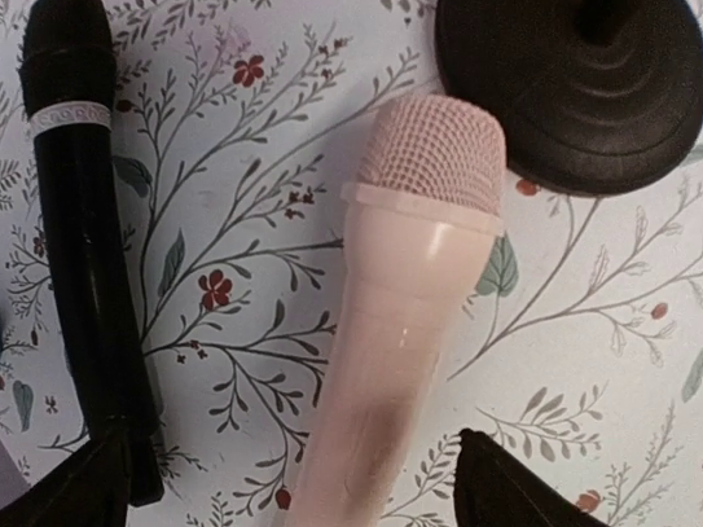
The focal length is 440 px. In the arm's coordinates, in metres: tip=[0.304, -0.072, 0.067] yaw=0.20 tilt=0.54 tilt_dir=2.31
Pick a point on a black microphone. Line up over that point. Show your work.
Black microphone: at (69, 66)
Spot straight below the gripper: (325, 407)
Gap right in the image ≈ -0.105 m
Gap up in the image ≈ 0.123 m
Image right, in the arm's axes = (cos(yaw), sin(yaw)) = (cos(0.20), sin(0.20)) = (0.980, 0.199)
Image up, in the arm's axes = (-sin(yaw), cos(yaw)) = (-0.199, 0.980)
Move = gap right * image right + gap up * image up = -0.105 * (0.980, 0.199) + 0.123 * (-0.199, 0.980) = (-0.127, 0.100) m
Target = tip + move = (0.304, -0.072) + (-0.127, 0.100) = (0.177, 0.028) m
Length of the move = sqrt((-0.127)^2 + 0.100^2) = 0.162 m
Lined up to begin with (within 0.02 m)? 0.162 >= 0.02, so no
